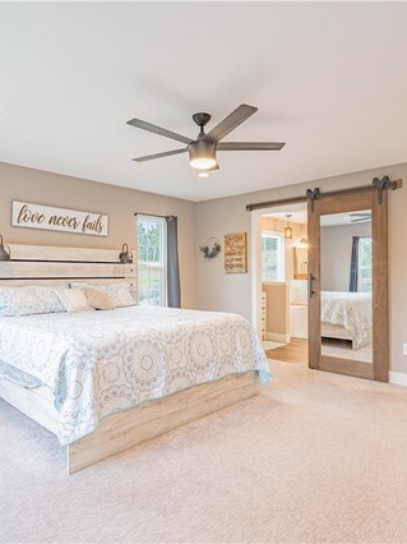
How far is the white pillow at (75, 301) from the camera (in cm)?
411.7
